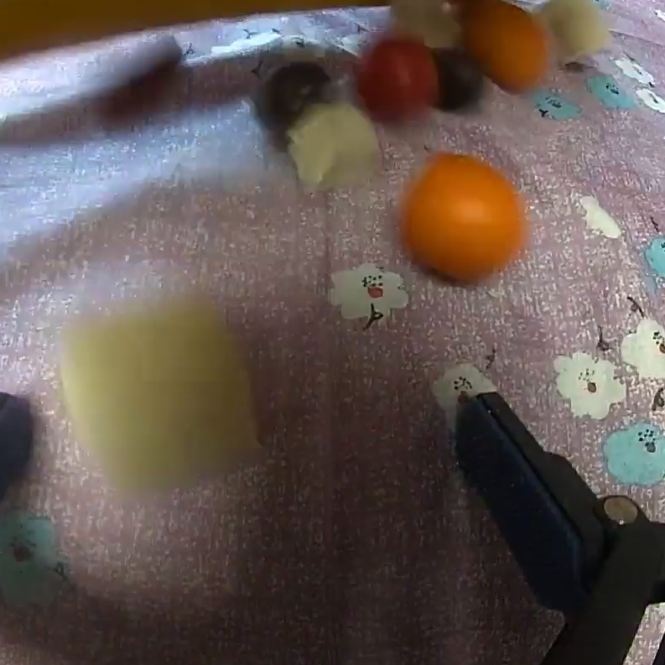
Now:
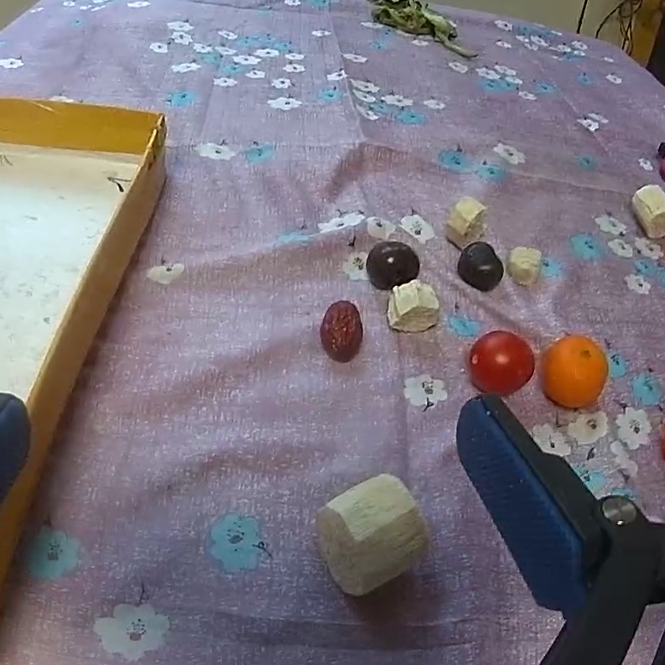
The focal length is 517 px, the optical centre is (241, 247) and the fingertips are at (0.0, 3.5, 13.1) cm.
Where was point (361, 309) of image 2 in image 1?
[261, 163]
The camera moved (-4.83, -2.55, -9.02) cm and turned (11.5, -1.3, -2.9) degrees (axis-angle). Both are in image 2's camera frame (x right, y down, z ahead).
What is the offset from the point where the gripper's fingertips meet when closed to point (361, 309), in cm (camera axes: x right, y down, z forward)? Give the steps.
Same point in image 1: (261, 163)
Lens distortion: small
Corrected for the turn = (261, 163) rotated by (-11.5, 1.3, 2.9) degrees = (274, 269)
Shift in x = 274 − 361 = -87 px
Pixels from centre = 274 − 241 = 33 px
Depth = (focal length × move right − pixels from centre × move ahead) ÷ shift = (517 × (-4.83) − 33 × (-9.02)) ÷ (-87) = (-2497.11 − (-297.66)) ÷ (-87) = -2199.45 ÷ (-87) = 25.3 cm
Right of the camera = (x − centre x) × depth ÷ focal length = (361 − 241) × 25.3 ÷ 517 = 5.9 cm
Down from the camera = (y − centre y) × depth ÷ focal length = (309 − 247) × 25.3 ÷ 517 = 3.0 cm
Offset = (right, down, depth) − fingertips = (5.9, 3.0, 25.3) − (0.0, 3.5, 13.1) = (5.9, -0.5, 12.2) cm
Between the fingers? no
